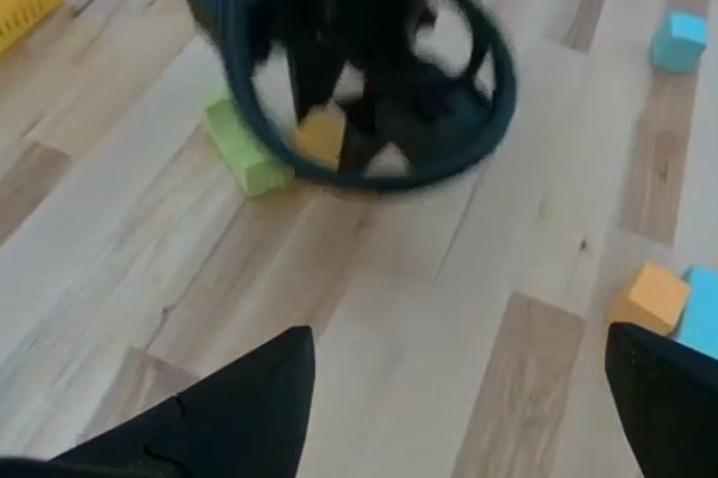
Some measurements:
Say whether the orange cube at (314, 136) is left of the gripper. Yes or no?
Yes.
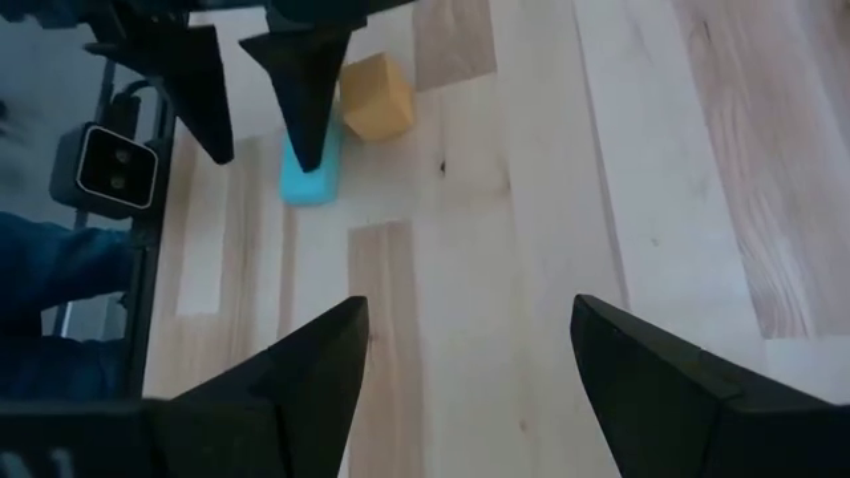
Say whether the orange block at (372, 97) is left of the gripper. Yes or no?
Yes.
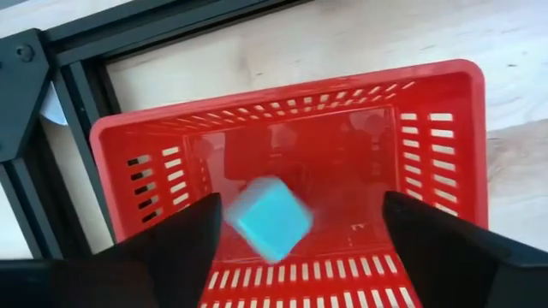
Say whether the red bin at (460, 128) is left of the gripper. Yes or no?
No.
